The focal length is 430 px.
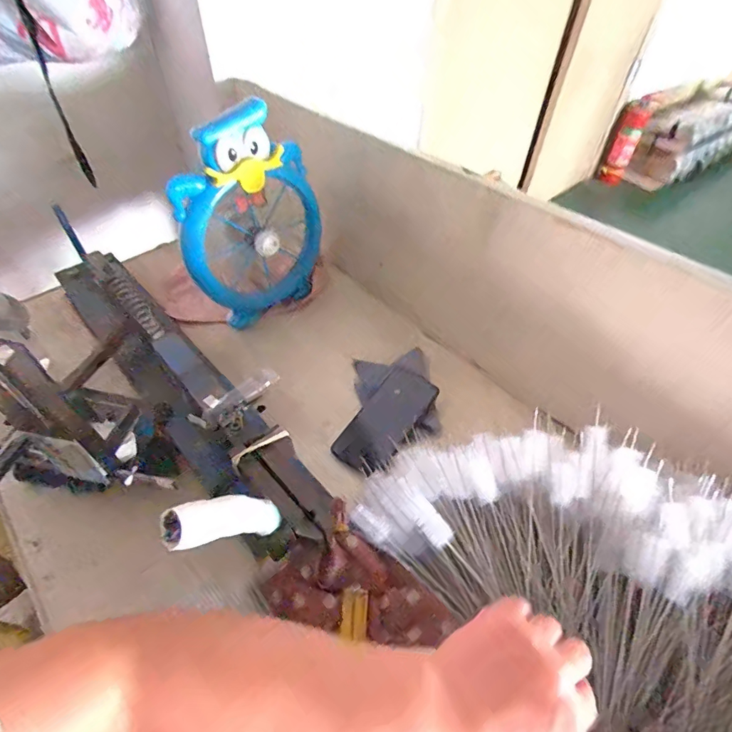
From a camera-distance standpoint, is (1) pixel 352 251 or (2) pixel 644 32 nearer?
(1) pixel 352 251

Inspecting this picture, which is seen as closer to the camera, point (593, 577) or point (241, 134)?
point (593, 577)

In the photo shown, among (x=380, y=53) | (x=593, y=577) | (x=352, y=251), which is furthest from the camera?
(x=380, y=53)

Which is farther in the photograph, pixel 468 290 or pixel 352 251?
pixel 352 251

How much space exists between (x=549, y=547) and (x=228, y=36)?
98.9cm

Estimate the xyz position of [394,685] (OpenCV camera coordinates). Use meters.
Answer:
(0.018, 0.196, 0.267)

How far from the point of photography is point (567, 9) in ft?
5.447

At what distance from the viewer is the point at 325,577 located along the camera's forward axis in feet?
1.369

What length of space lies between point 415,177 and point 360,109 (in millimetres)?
779

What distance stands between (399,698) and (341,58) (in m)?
1.404

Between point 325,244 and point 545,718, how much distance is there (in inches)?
27.61

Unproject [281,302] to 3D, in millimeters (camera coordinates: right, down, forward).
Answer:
(-149, -113, 770)

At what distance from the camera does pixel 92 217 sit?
143.3 cm

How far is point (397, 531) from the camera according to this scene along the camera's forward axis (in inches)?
17.51

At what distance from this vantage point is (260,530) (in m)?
0.319

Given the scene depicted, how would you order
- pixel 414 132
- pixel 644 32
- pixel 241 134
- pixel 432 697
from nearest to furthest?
pixel 432 697 < pixel 241 134 < pixel 414 132 < pixel 644 32

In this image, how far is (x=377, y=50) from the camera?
1276 millimetres

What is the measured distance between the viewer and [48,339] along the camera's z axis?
674mm

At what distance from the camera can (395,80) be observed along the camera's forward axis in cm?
138.3

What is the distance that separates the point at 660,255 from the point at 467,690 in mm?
466

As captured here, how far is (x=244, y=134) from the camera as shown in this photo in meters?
0.572

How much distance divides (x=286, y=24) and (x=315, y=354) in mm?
796

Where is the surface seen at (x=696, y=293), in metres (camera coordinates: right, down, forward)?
(0.354, -0.077, 0.466)
